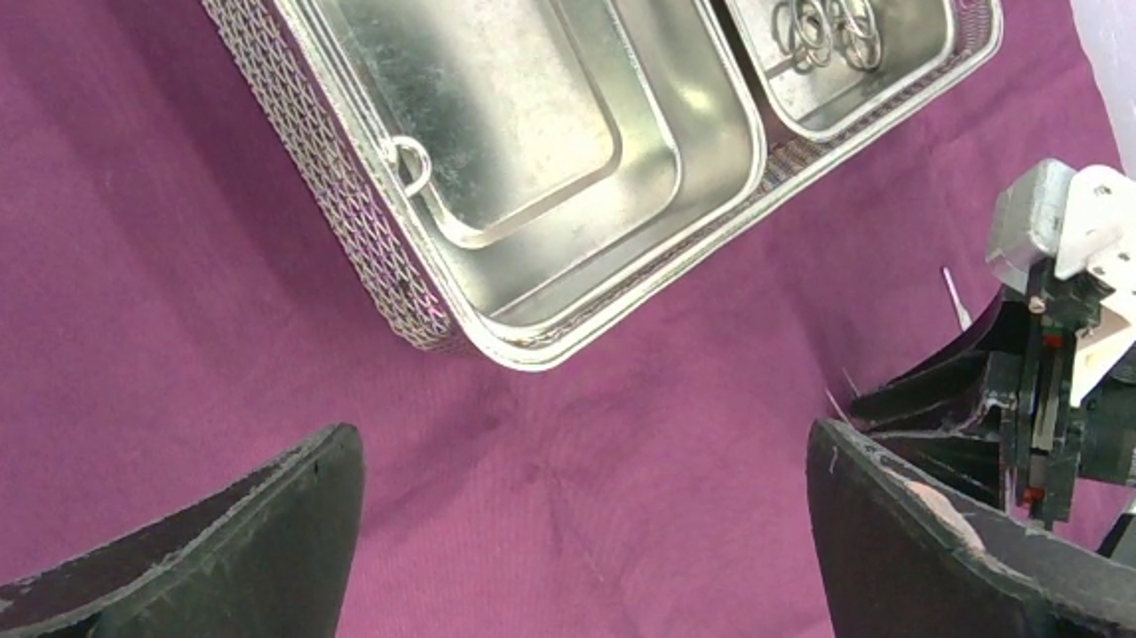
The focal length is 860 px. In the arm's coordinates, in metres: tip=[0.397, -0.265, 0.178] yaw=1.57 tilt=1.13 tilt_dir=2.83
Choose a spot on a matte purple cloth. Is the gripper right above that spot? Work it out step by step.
Matte purple cloth: at (56, 314)
Where the gripper would land: (320, 455)
Offset right in the image ~ -0.079 m
Offset up in the image ~ 0.040 m
Image right, in the arm's axes = (cos(yaw), sin(yaw)) = (cos(1.57), sin(1.57)) = (0.001, 1.000)
Image up, in the arm's axes = (-sin(yaw), cos(yaw)) = (-1.000, 0.001)
Move = offset right * image right + offset up * image up = -0.079 * (0.001, 1.000) + 0.040 * (-1.000, 0.001) = (-0.040, -0.079) m
New position = tip + move = (0.397, -0.265) + (-0.040, -0.079) = (0.357, -0.344) m
Length of the move = sqrt((-0.040)**2 + (-0.079)**2) = 0.089 m
Lined up (within 0.02 m)? 0.089 >= 0.02, so no
